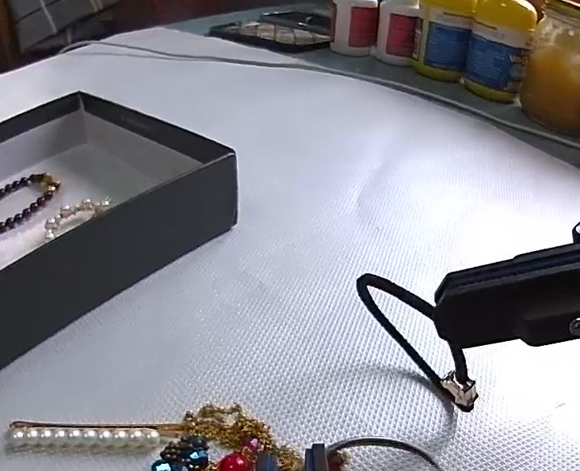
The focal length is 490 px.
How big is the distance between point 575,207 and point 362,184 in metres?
0.150

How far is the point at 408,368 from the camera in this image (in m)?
0.175

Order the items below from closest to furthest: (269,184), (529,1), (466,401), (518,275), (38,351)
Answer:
1. (518,275)
2. (466,401)
3. (38,351)
4. (269,184)
5. (529,1)

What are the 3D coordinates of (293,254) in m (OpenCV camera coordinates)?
(0.002, 0.009, 0.230)

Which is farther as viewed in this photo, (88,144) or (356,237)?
(88,144)

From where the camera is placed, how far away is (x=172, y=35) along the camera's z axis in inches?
24.53

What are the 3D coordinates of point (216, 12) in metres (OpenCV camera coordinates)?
(-0.183, -0.587, 1.162)

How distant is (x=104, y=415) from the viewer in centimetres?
15.3

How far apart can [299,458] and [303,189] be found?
0.552 feet

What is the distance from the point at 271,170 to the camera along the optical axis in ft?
0.981

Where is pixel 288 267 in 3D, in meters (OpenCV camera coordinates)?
(-0.001, 0.014, 0.223)

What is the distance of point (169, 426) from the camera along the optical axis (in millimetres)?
148

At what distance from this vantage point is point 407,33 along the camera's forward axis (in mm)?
498

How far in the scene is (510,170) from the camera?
1.071 feet

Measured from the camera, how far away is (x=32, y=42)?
101.6 centimetres

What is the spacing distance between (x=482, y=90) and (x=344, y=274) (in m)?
0.334

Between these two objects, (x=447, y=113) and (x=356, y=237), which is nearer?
(x=356, y=237)

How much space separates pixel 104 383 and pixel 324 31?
56.9 cm

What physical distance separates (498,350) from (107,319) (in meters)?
0.164

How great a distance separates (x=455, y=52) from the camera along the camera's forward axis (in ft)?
1.515

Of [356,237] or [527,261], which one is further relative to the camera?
[356,237]

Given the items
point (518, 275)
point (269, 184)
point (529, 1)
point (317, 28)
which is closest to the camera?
point (518, 275)

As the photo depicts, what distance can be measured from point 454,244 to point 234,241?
11.2 cm
